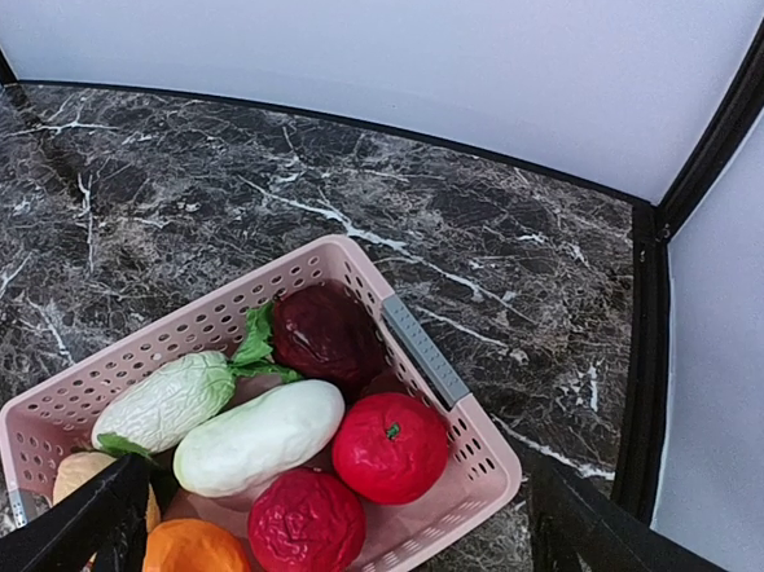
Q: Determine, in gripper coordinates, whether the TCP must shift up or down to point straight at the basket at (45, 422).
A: down
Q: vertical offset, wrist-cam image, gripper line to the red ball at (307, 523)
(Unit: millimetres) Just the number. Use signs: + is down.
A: 143
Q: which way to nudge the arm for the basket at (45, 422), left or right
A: left
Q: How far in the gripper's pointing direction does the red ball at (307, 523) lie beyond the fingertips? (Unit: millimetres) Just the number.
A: 75
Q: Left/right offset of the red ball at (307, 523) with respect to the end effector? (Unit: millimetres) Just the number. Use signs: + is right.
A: -18
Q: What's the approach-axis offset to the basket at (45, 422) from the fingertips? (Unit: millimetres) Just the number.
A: 129
